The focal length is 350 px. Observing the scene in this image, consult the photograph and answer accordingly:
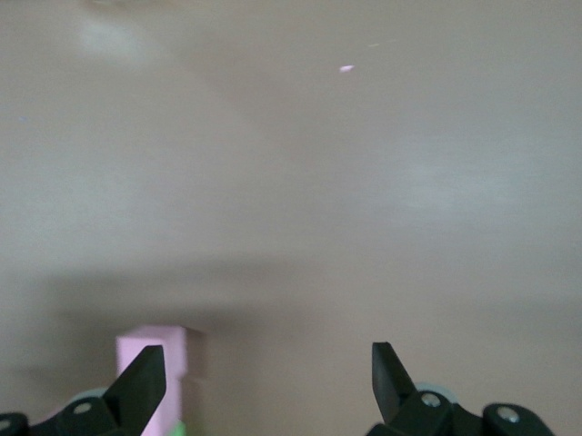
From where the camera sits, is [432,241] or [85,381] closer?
[432,241]

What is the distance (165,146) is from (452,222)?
1.295 feet

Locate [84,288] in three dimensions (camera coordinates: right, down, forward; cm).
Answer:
(-29.6, 9.8, 49.5)

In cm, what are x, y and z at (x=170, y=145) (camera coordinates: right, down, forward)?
(-16.9, -10.2, 48.5)

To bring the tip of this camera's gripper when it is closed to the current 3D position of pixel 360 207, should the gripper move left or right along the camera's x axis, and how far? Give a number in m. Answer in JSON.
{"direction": "right", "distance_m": 0.098}

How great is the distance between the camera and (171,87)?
486 millimetres

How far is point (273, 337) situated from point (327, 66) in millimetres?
366

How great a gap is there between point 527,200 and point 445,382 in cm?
25.2

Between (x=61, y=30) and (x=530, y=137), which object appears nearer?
(x=530, y=137)

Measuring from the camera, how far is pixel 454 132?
0.45 metres

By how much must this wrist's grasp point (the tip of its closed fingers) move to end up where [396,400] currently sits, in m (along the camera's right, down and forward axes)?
(0.045, -0.001, -0.050)

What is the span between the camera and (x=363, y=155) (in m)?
0.46

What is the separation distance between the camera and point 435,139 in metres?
0.45

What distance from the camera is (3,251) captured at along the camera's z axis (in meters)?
0.51

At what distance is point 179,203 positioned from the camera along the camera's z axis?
483mm

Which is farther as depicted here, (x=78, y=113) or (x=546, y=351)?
(x=78, y=113)

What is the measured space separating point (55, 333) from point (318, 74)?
1.703 feet

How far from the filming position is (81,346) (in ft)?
1.62

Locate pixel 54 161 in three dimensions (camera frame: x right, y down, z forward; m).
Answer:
(-0.344, -0.084, 0.503)

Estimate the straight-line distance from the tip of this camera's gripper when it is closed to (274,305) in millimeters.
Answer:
308

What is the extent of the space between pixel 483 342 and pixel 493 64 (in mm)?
353

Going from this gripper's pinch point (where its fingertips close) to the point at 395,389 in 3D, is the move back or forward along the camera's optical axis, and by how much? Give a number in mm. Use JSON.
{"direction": "back", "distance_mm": 49}

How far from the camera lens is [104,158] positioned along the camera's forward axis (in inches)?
19.49

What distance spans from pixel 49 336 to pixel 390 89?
0.58 m

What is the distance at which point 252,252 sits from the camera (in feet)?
1.55
